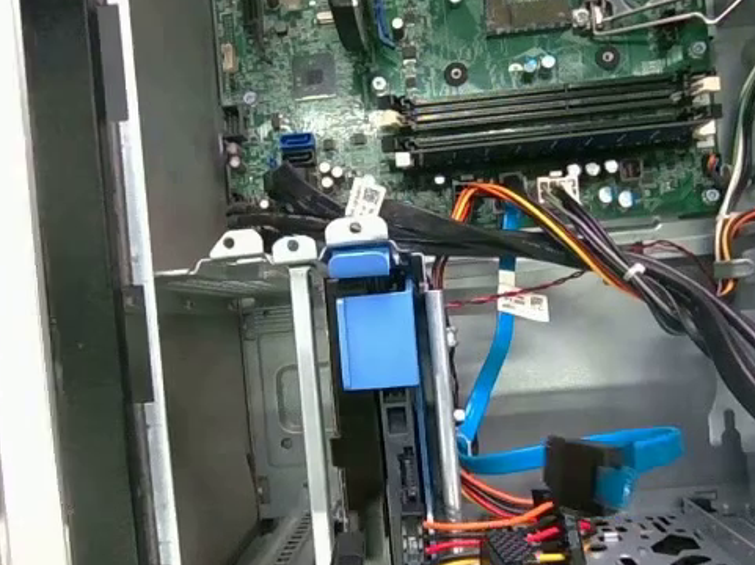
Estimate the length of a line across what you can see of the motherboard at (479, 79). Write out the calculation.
Actual size ≈ 23.7 cm
Edges: (222, 79), (711, 79)
Apparent size = 711 - 222 = 489 px
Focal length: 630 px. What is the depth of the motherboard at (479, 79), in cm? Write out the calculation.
Distance from the camera = focal length · actual size / apparent size = 630 · 23.7 / 489 = 30.5 cm
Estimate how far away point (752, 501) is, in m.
0.30
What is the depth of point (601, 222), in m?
0.31
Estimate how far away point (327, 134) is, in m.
0.32
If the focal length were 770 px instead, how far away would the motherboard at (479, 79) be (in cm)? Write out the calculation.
Distance from the camera = focal length · actual size / apparent size = 770 · 23.7 / 489 = 37.3 cm
